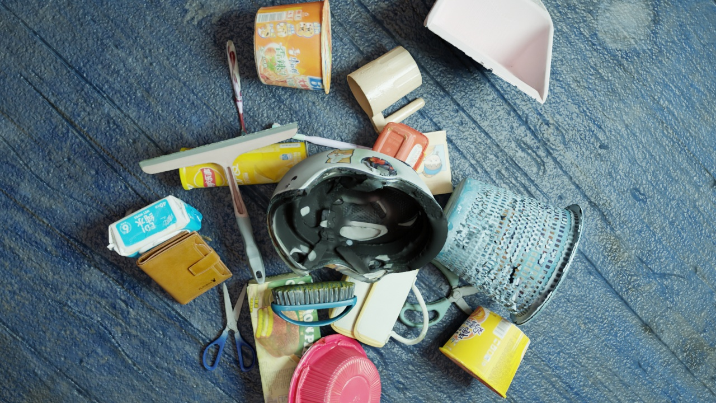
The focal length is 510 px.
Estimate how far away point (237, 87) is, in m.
0.88
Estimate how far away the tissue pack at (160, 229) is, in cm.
85.3
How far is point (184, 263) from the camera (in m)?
0.84
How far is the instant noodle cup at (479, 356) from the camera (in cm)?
92.0
